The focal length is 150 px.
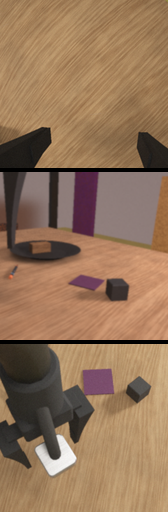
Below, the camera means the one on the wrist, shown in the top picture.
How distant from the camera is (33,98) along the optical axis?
9.59 inches

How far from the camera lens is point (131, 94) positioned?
0.22 meters

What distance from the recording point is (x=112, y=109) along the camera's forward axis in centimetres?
22.4

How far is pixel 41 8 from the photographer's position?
232 millimetres

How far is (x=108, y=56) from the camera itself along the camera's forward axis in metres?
0.22

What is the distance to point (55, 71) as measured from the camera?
23.4 cm

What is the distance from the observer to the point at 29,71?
0.24m

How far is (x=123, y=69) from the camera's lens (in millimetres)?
217

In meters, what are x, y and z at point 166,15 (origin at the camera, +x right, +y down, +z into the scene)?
(0.131, -0.119, 0.200)

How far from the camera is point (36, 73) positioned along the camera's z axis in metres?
0.24
